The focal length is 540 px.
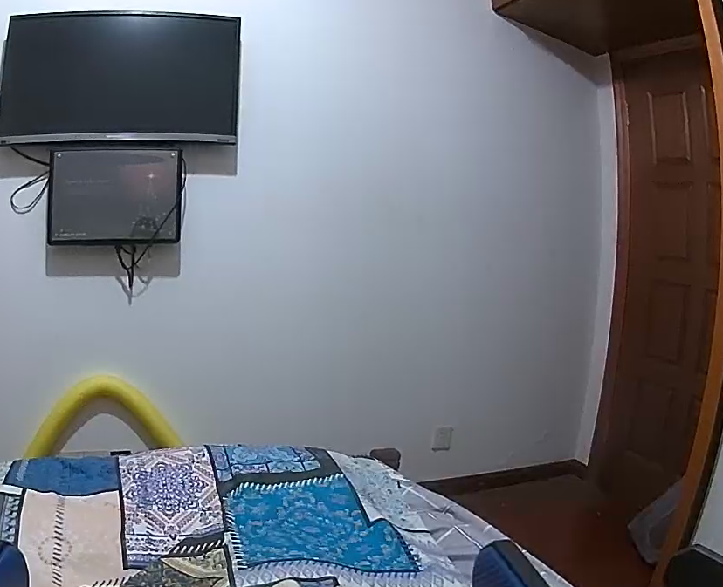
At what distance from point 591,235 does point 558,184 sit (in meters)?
0.31

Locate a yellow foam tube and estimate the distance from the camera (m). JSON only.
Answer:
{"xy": [102, 386], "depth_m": 1.486}

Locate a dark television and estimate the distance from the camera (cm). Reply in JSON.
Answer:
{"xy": [119, 79], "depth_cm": 141.4}

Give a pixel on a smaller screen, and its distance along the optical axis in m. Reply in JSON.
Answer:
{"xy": [116, 195], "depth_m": 1.432}

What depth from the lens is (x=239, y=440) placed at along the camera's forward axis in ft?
5.66

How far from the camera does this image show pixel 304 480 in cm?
87.8

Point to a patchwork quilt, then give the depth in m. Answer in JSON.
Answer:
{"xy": [215, 520], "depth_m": 0.722}

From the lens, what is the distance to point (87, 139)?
4.614 ft

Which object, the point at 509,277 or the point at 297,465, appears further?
the point at 509,277

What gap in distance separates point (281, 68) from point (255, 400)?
1137mm

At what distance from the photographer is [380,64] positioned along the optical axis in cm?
185.8

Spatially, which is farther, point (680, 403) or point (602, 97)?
point (602, 97)

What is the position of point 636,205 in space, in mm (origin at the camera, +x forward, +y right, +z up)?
(2217, 1272, 447)

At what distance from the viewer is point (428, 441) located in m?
2.07

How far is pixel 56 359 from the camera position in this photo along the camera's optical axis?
1445 millimetres

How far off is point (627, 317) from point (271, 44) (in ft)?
6.04

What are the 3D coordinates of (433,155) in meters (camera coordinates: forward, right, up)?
(1.971, 0.282, 0.521)

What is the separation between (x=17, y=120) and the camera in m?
1.29

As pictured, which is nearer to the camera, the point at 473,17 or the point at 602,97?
the point at 473,17

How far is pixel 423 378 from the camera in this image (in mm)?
2026

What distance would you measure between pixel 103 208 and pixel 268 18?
0.87 metres
